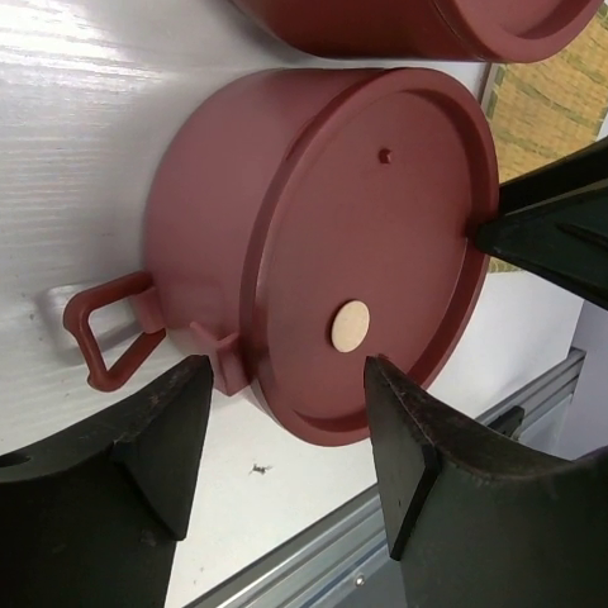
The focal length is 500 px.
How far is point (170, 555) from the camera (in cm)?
11.0
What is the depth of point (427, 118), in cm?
17.8
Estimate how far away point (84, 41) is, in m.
0.149
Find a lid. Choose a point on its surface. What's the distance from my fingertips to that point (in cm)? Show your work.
Where the fingertips would meet: at (286, 365), depth ≈ 14.9 cm
Lid: at (362, 266), depth ≈ 18.4 cm
Ahead = object depth − fingertip depth = 18.4 − 14.9 = 3.5 cm
Right of the fingertips ≈ 2.7 cm
Down from the fingertips ≈ -3.3 cm
Total distance = √(ahead² + right² + down²) = √(3.5² + 2.7² + (-3.3)²) = 5.5 cm
